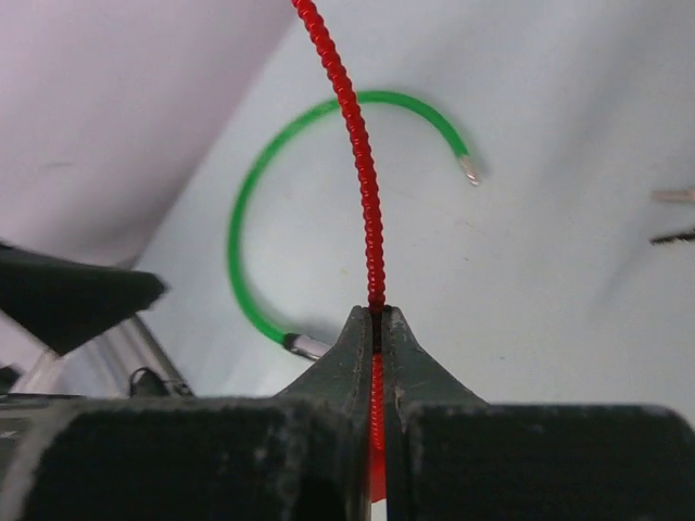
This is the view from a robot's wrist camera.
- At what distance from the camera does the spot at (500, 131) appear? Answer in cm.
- 40.9 centimeters
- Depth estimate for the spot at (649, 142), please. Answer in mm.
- 338 millimeters
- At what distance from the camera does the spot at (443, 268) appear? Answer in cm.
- 40.1 centimeters
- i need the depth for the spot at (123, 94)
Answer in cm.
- 59.6 centimeters
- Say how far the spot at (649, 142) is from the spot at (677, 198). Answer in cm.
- 5.0 centimeters
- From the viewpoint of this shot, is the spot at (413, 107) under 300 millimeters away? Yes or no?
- no
